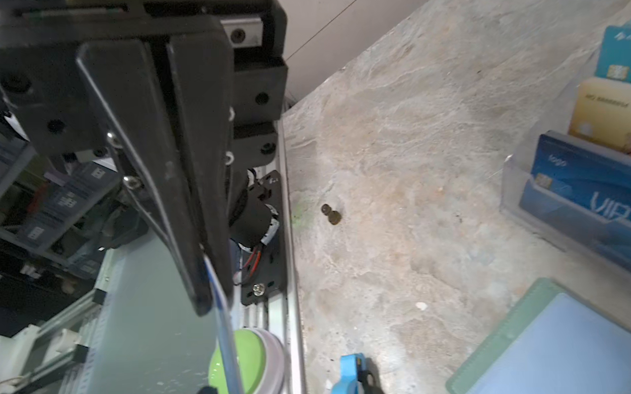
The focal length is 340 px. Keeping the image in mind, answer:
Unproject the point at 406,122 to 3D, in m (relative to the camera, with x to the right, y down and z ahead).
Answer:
(0.108, -0.083, 0.431)

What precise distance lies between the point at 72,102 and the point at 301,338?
311mm

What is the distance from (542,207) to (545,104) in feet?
0.399

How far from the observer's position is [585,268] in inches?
10.05

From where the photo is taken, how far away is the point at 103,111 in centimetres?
9.4

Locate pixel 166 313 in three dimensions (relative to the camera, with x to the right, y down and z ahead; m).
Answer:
(-0.243, 0.177, 0.522)

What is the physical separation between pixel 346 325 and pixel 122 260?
0.611 meters

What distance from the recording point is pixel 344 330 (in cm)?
33.5

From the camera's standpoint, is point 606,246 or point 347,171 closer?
point 606,246

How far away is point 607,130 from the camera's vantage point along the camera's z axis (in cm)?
25.1

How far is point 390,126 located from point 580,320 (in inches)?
10.87

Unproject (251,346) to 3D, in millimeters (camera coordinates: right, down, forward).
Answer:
(-68, 147, 342)

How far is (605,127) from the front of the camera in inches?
9.90

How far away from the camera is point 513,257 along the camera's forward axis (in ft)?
0.933

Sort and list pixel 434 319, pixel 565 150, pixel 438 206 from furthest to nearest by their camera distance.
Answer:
pixel 438 206
pixel 434 319
pixel 565 150

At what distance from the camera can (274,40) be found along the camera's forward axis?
140mm

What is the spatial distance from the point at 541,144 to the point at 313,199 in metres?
0.259

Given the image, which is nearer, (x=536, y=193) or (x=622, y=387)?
(x=622, y=387)

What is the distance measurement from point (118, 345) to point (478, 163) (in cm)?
61.2

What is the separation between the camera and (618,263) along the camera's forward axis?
0.231 meters

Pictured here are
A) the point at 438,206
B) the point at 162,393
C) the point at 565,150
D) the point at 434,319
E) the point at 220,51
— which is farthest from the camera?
the point at 162,393

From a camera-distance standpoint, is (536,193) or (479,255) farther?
(479,255)

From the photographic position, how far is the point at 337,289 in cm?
36.5
